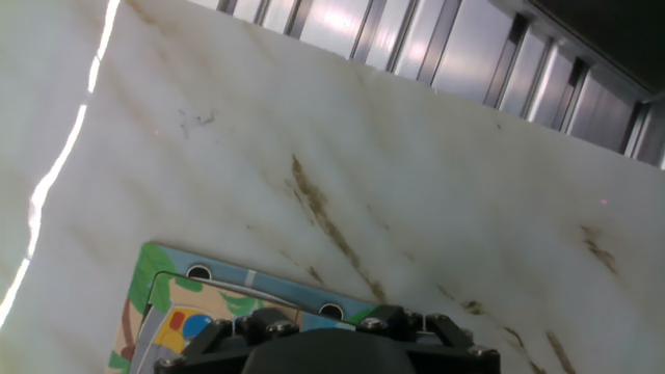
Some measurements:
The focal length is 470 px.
pixel (x=40, y=255) camera range:
10.4 in
pixel (x=613, y=348) distance to camera:
10.3 in
depth at pixel (x=253, y=300):
10.2 in
3D distance between pixel (x=40, y=255) and pixel (x=327, y=211):
6.4 in
viewer distance to pixel (x=477, y=153):
10.4 in
est. distance pixel (x=429, y=39) to pixel (x=613, y=348):
7.9 in
camera range to pixel (x=327, y=211):
10.4 in
pixel (x=621, y=86) depth (from camera):
10.2 in
